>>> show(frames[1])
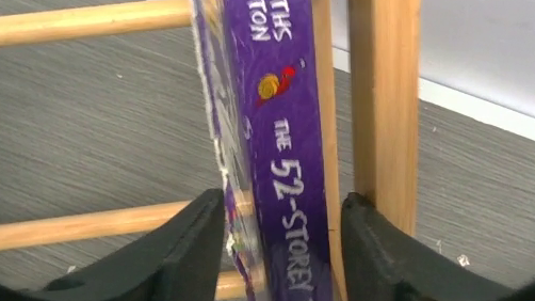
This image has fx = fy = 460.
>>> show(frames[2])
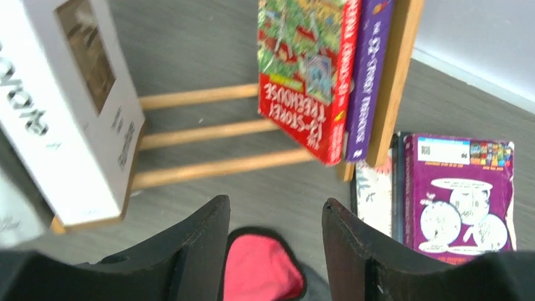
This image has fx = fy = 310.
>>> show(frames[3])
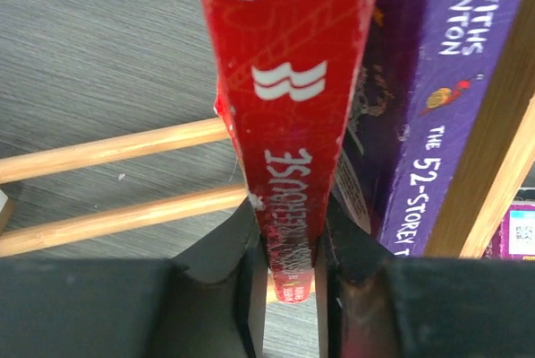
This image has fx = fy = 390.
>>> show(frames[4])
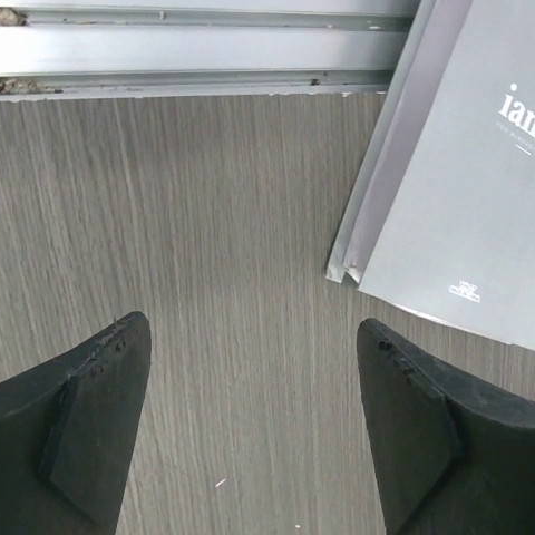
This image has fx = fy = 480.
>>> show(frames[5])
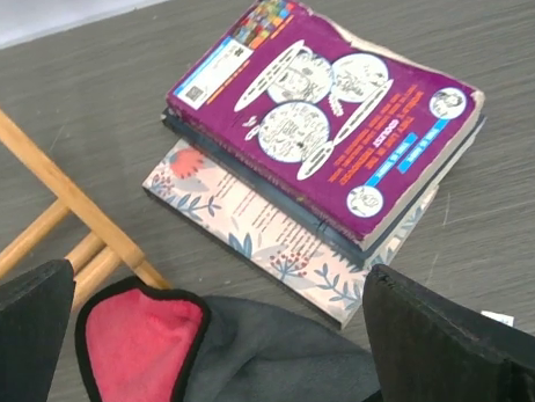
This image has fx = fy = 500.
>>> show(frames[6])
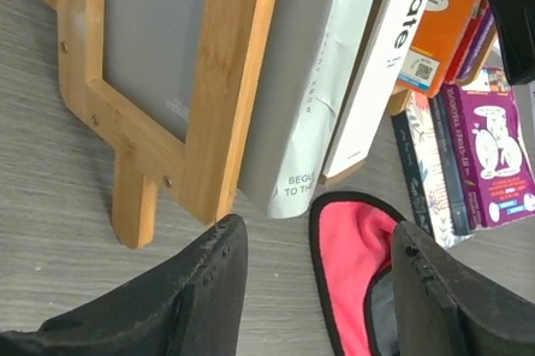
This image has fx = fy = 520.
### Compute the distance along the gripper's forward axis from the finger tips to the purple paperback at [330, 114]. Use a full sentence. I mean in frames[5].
Measured along the approach axis, the fingertips are short of the purple paperback at [330, 114] by 0.204 m.

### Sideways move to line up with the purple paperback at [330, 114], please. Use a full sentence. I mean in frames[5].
Measured sideways from the fingers, the position of the purple paperback at [330, 114] is 0.080 m to the right.

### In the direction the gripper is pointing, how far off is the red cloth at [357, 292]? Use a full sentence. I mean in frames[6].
Projected onto the approach axis, the distance from the fingertips to the red cloth at [357, 292] comes to 0.144 m.

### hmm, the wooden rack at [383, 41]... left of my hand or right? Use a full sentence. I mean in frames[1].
With respect to the fingers, the wooden rack at [383, 41] is located on the right.

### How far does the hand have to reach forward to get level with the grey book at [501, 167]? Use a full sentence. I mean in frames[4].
Ignoring sideways offset, the grey book at [501, 167] is ahead of the fingertips along the approach axis by 0.135 m.

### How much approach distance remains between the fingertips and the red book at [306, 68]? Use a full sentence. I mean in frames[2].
The forward distance from the fingertips along the approach axis to the red book at [306, 68] is 0.168 m.

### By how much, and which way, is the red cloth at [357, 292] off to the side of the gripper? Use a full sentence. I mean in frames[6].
With respect to the gripper tips, the lateral displacement of the red cloth at [357, 292] is 0.034 m to the right.

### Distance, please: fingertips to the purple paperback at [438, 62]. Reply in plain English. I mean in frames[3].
Straight-line range from the fingertips to the purple paperback at [438, 62]: 0.089 m.

